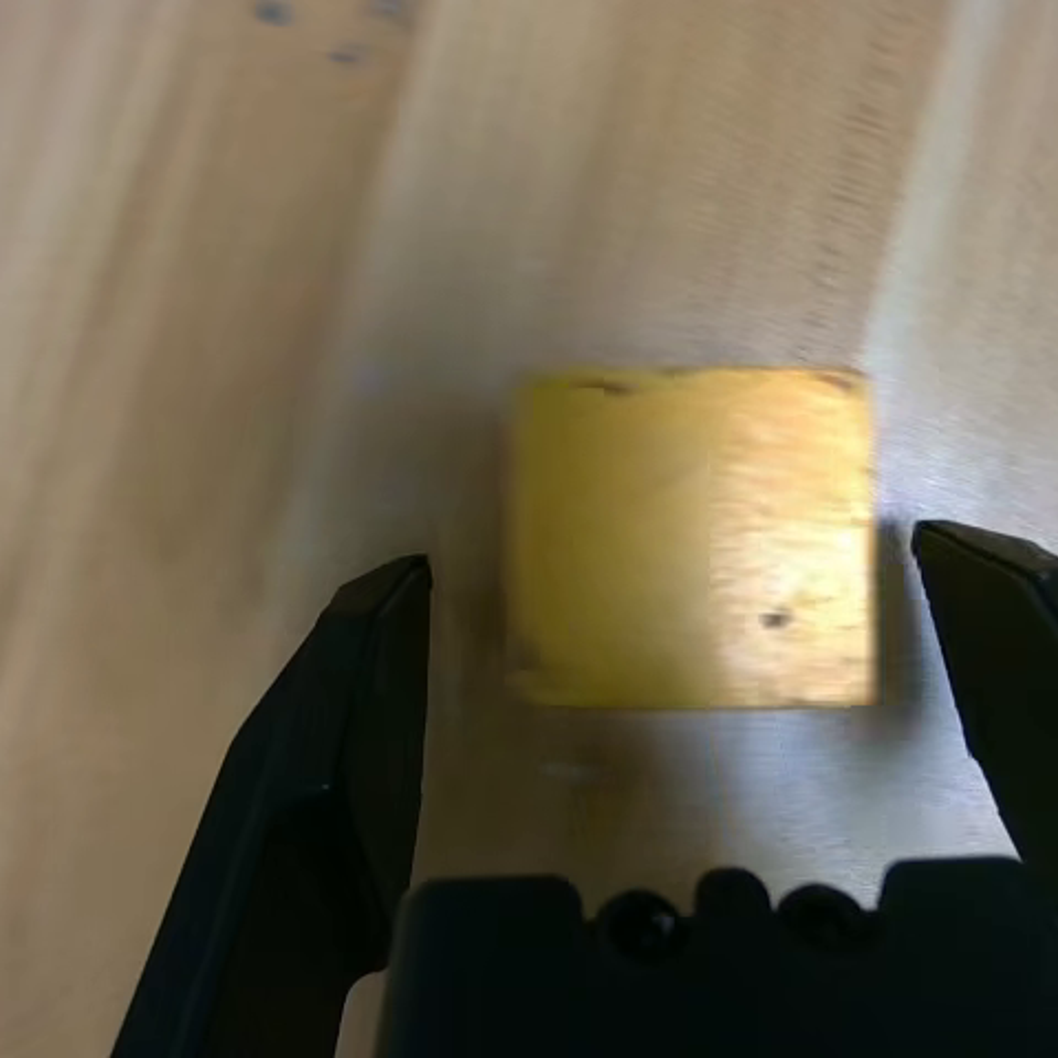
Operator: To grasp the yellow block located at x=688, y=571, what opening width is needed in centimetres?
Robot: 4.2 cm
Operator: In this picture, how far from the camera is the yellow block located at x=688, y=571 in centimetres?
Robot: 10.2 cm
